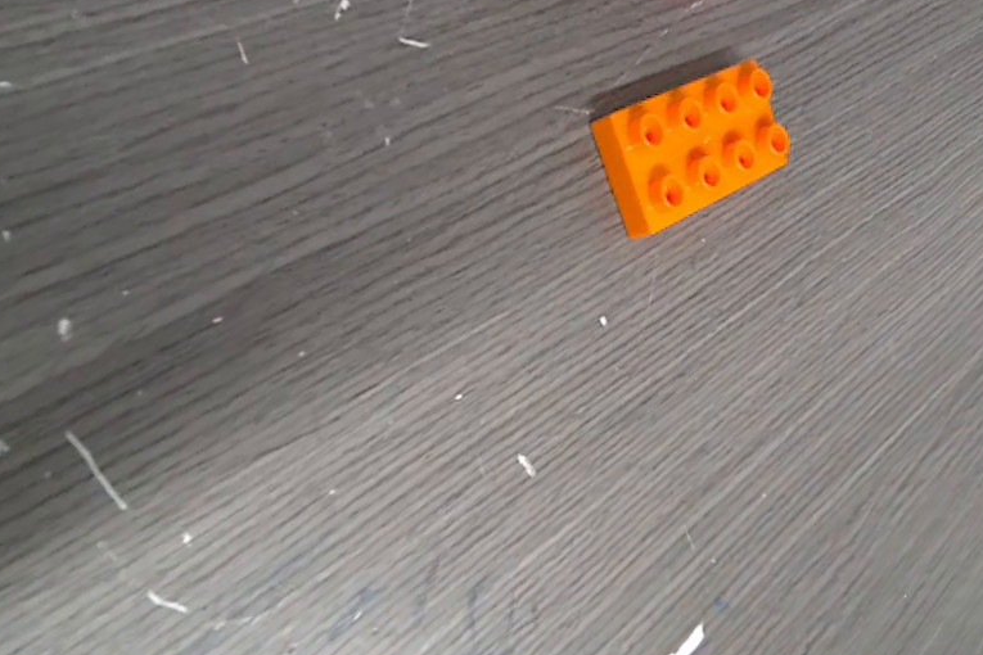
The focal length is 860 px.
Operator: I'm about to grab the orange brick at (693, 143). How wide is it? [m]
Robot: 0.031
